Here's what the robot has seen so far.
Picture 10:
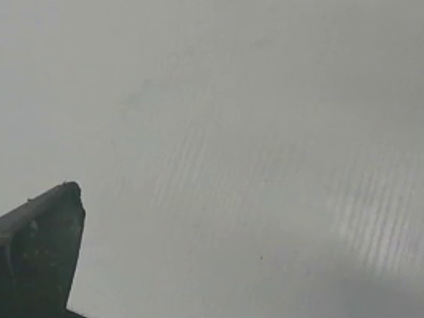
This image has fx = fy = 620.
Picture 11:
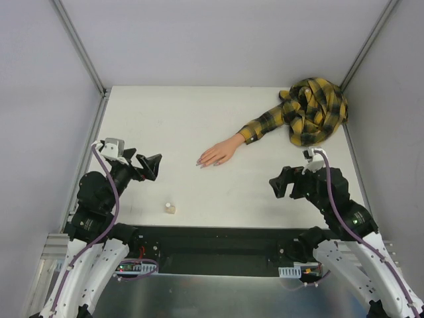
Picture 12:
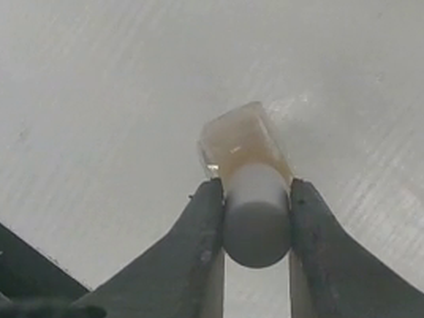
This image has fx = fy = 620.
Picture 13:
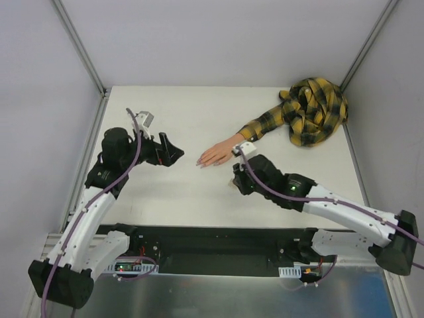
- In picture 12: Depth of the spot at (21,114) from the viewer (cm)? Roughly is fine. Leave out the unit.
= 33
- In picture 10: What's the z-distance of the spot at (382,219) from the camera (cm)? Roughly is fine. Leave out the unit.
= 33
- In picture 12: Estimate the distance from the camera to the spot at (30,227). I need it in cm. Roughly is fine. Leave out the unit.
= 33
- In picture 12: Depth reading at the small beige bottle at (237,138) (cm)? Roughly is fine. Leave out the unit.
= 17
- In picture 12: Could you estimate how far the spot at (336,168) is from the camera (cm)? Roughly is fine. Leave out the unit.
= 30
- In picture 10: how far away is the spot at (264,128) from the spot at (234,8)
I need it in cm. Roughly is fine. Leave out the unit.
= 8
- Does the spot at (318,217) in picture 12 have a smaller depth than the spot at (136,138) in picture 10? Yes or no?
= Yes.
